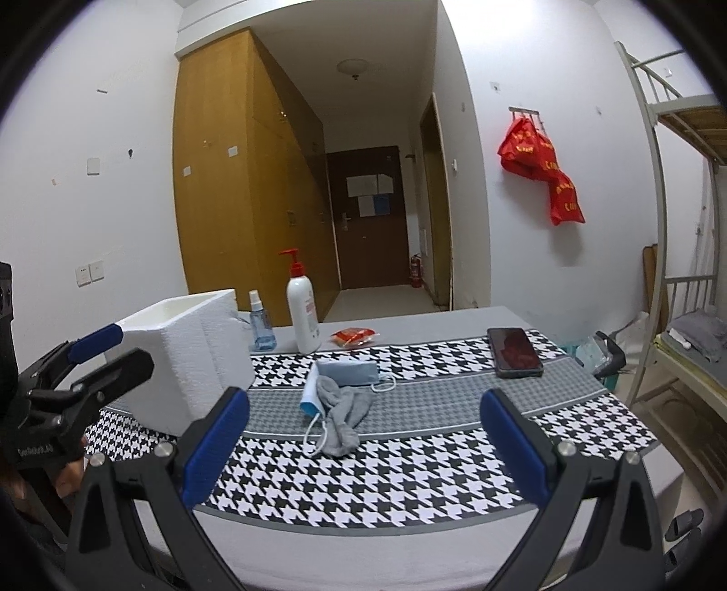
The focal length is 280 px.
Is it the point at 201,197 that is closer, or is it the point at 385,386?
the point at 385,386

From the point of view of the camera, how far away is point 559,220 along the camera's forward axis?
1.157m

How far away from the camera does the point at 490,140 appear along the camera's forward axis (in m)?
1.135

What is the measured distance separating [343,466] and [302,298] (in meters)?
0.318

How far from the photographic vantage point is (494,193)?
1223 mm

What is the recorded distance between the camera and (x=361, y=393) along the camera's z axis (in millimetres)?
357

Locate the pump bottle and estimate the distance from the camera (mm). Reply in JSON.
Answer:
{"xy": [301, 313], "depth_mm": 505}

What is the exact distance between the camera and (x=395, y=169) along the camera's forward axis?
11.818ft

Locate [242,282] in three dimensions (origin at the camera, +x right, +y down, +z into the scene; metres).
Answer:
(-0.734, -0.162, 1.568)

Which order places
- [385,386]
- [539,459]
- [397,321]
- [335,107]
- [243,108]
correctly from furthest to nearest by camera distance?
[335,107] → [243,108] → [397,321] → [385,386] → [539,459]

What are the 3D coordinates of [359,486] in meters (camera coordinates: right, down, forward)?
(-0.005, 0.171, 0.231)

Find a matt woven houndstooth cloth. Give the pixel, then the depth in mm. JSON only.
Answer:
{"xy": [409, 473], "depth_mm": 240}

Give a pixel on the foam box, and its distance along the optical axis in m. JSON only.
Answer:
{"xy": [191, 350], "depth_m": 0.290}

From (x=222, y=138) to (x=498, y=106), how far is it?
1.591m

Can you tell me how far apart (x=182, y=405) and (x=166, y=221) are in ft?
5.371

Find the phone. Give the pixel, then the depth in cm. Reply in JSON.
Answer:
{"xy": [513, 351], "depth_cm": 41.2}

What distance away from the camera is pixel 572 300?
4.431 ft

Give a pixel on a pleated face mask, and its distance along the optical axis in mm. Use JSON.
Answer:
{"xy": [313, 393], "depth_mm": 335}

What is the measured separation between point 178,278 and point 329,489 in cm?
176.8

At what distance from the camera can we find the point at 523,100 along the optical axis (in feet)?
3.356

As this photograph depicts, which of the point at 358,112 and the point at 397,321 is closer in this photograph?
the point at 397,321

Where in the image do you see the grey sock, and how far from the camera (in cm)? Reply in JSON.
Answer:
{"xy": [343, 416], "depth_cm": 29.4}

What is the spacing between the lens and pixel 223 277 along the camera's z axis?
1.567 meters
